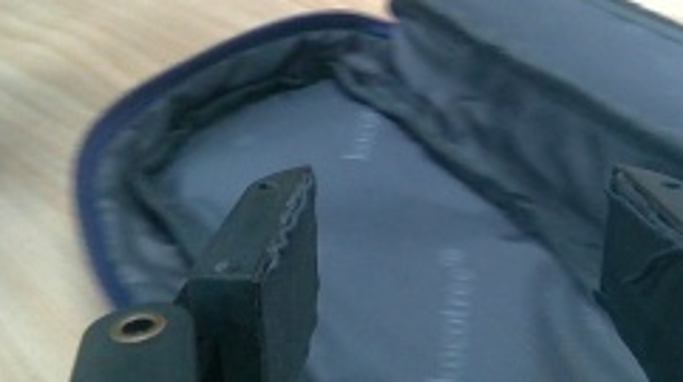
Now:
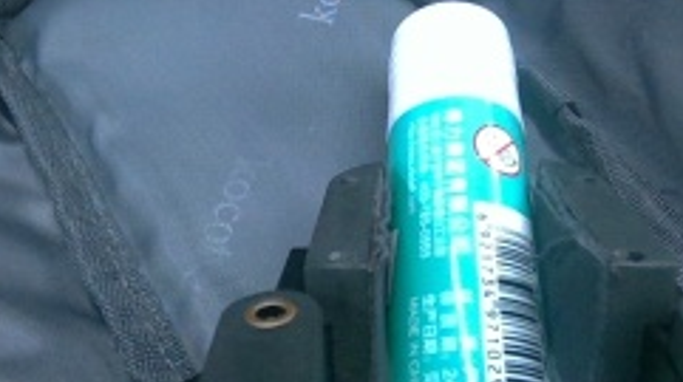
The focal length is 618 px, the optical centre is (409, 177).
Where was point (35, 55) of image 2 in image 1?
[177, 194]
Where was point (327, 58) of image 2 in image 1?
[364, 182]
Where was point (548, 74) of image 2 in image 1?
[508, 180]
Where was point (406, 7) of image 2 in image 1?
[413, 145]
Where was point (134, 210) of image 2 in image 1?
hidden
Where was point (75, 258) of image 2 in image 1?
hidden
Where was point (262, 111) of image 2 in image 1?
[325, 218]
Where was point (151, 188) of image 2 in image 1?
hidden
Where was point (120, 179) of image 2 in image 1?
hidden
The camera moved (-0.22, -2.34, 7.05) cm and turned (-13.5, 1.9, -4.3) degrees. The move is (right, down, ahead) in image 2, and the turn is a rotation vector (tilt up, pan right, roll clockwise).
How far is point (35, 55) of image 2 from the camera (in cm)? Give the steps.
In image 1: (177, 194)
Lens distortion: small
With the camera's turn undone = (177, 194) rotated by (13.5, -1.9, 4.3) degrees = (152, 27)
Parallax in x = 152 − 35 = 117 px
Pixels from centre = 152 − 409 = -257 px
Depth = (focal length × move right − pixels from centre × move ahead) / parallax = (618 × (-0.22) − (-257) × 7.05) / 117 = (-135.96 − (-1811.85)) / 117 = 1675.89 / 117 = 14.3 cm
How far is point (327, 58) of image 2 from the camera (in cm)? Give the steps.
In image 1: (364, 182)
Lens distortion: small
With the camera's turn undone = (364, 182) rotated by (13.5, -1.9, 4.3) degrees = (347, 29)
Parallax in y = 29 − 58 = -29 px
Pixels from centre = 29 − 177 = -148 px
Depth = (focal length × move down − pixels from centre × move ahead) / parallax = (618 × (-2.34) − (-148) × 7.05) / (-29) = (-1446.12 − (-1043.4)) / (-29) = -402.72 / (-29) = 13.9 cm
